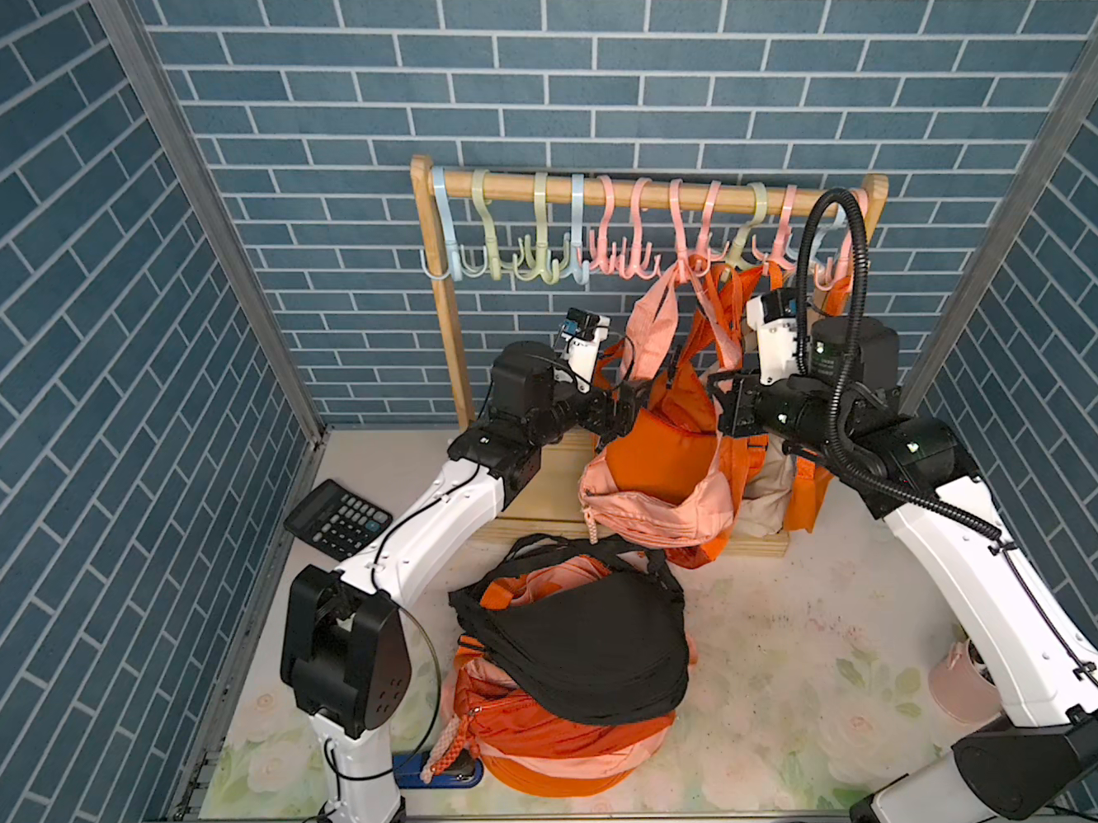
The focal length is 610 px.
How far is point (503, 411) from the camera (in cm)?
64.8
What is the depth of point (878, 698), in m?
0.894
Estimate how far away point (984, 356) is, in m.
1.007
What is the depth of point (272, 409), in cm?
112.2
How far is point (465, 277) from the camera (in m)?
0.774
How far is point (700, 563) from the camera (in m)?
0.905
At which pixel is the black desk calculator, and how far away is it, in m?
(331, 519), 1.057 m
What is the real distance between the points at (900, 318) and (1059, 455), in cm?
35.2
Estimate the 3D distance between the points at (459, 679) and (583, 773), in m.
0.191
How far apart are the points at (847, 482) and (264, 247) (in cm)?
94.1
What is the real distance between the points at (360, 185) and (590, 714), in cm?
80.5
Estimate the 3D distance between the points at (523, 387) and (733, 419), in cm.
21.6
